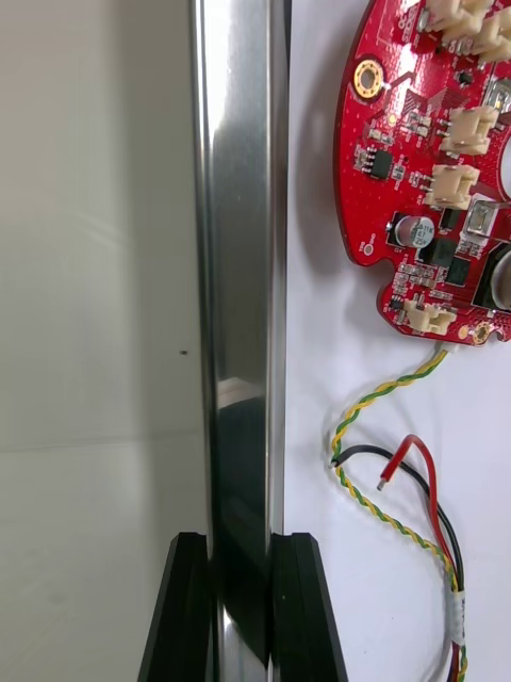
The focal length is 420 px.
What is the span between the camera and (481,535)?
204 millimetres

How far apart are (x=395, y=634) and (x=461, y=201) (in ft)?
0.684

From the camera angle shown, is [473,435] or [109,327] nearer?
[109,327]

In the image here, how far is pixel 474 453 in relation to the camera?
7.46 inches

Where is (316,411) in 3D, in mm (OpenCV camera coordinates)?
(28, 28, 165)

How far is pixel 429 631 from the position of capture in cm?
21.6

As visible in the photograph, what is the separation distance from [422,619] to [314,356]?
160mm

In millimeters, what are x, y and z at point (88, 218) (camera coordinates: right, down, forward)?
(-48, -37, 126)

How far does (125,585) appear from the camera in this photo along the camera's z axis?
165mm

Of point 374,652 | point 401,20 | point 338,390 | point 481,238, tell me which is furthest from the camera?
point 374,652

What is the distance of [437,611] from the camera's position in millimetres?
213

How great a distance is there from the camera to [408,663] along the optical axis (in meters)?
0.219

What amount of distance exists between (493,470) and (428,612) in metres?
0.083

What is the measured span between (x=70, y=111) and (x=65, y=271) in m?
0.045

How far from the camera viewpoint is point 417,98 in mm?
125

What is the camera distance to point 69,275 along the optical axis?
0.130 metres

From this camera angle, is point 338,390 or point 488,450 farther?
point 488,450

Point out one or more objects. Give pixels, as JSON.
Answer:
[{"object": "metal tray", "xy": [240, 268]}]
